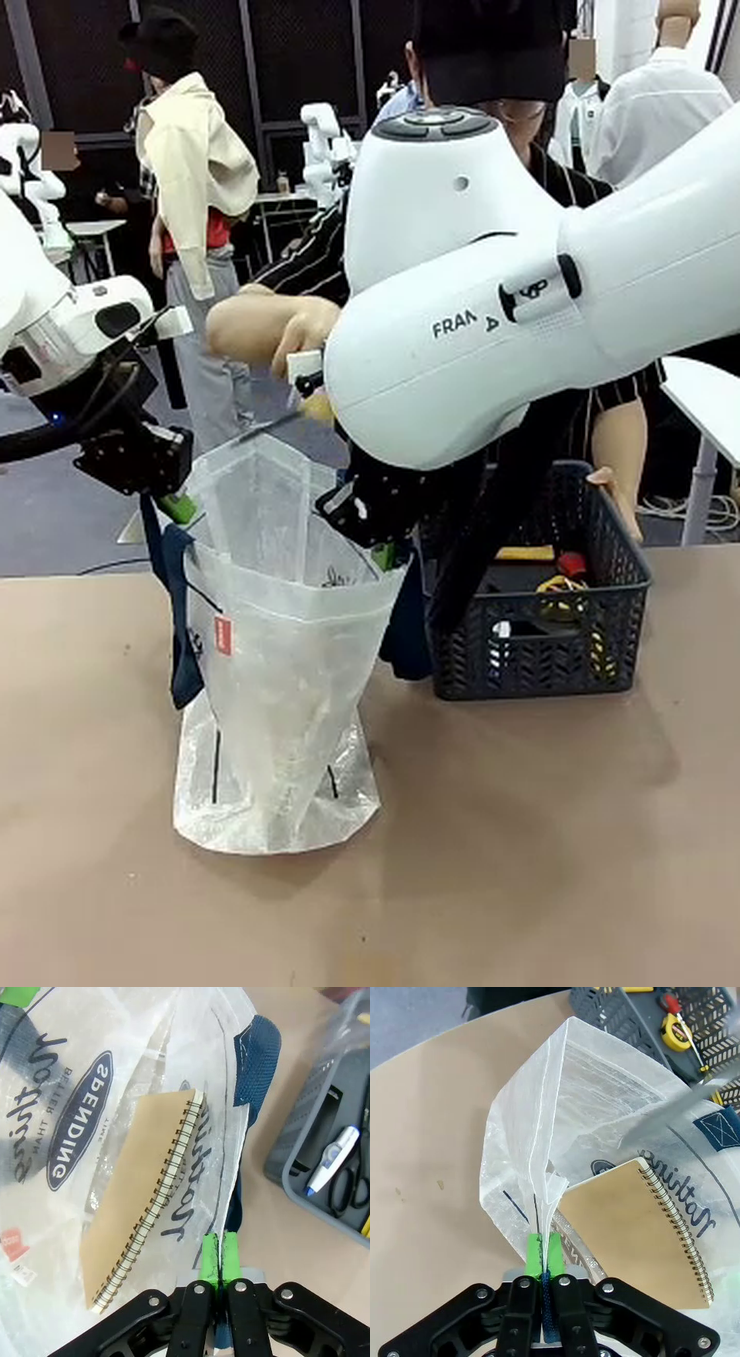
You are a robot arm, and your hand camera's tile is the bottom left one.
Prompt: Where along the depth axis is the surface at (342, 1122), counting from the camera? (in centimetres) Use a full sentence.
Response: The distance between the lens and the surface at (342, 1122) is 33.3 cm.

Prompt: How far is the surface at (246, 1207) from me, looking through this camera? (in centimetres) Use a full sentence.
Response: Seen from the camera, the surface at (246, 1207) lies at a depth of 34.8 cm.

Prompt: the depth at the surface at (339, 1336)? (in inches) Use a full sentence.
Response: In this image, the depth of the surface at (339, 1336) is roughly 2.6 in.

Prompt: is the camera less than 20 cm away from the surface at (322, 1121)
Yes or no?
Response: No.

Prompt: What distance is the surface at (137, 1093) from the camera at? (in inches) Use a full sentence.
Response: In this image, the depth of the surface at (137, 1093) is roughly 12.0 in.

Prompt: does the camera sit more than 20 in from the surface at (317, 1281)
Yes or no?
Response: No.

